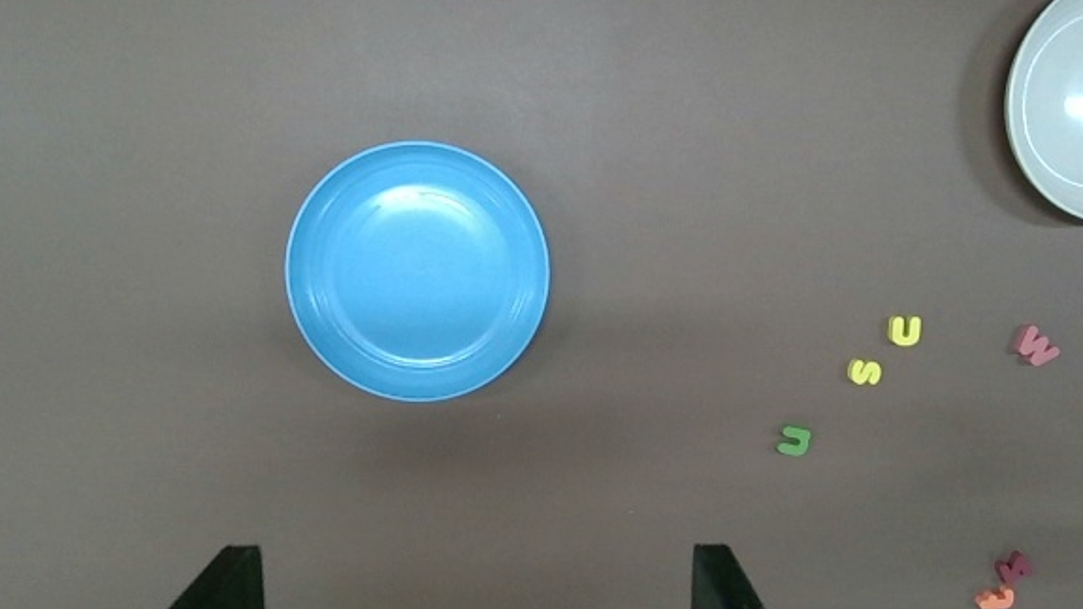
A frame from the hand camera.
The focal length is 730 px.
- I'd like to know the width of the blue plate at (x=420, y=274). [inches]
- 7.9 in
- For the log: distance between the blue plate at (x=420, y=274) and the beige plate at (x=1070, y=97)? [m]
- 0.533 m
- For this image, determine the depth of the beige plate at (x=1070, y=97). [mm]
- 574 mm
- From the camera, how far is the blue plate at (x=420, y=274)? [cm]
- 56.9 cm
